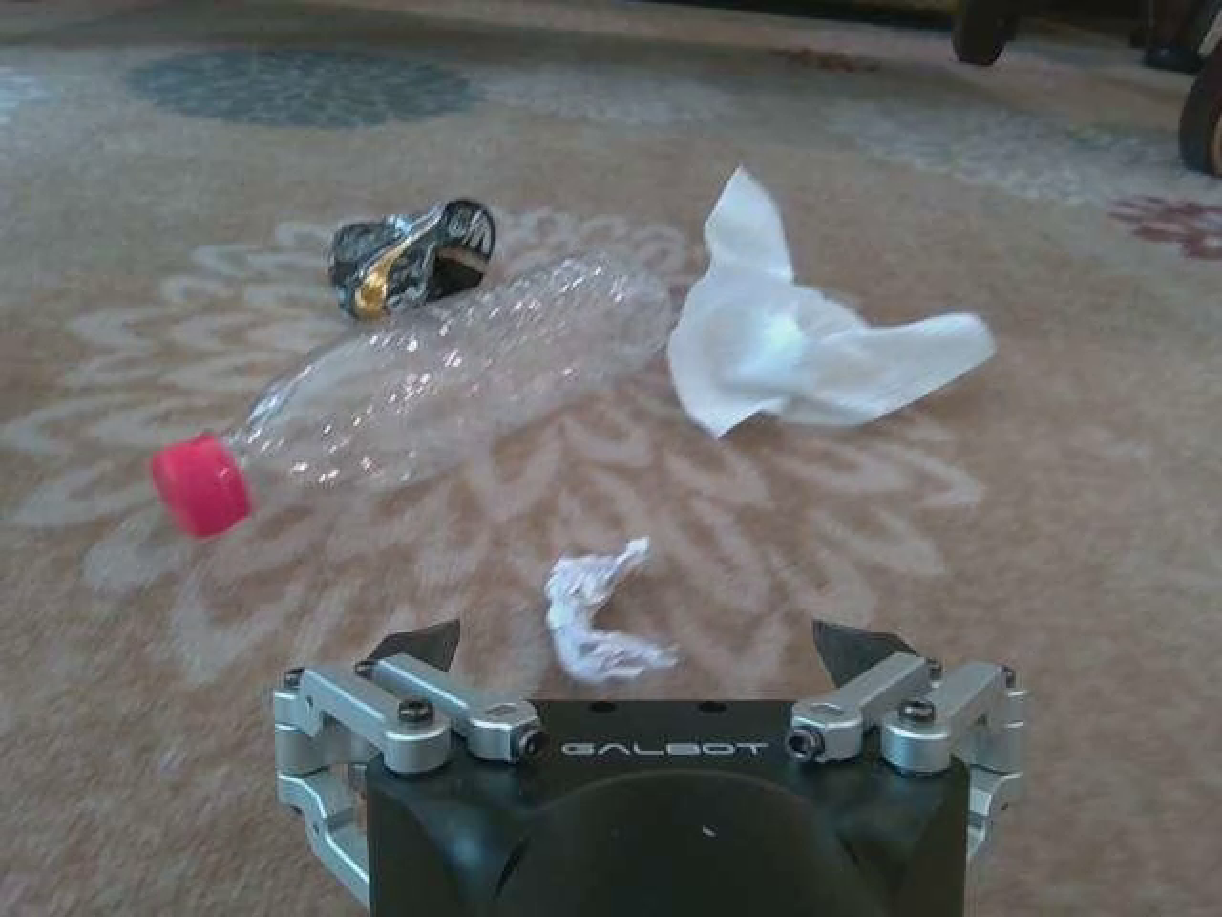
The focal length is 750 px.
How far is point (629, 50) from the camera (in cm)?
114.6
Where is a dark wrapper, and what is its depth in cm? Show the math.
Pixel: (411, 255)
Opposite edges: (331, 277), (495, 240)
Apparent size = √((495 − 331)² + (277 − 240)²) = 168 px
Real size ≈ 9.1 cm
Distance from the camera = focal length × real size ÷ apparent size = 750 × 9.1 ÷ 168 = 40.6 cm
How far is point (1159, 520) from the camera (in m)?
0.323
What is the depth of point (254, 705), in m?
0.214
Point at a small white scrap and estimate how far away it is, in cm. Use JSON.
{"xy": [583, 652], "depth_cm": 23.5}
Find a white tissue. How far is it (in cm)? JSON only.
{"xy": [802, 344], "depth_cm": 35.2}
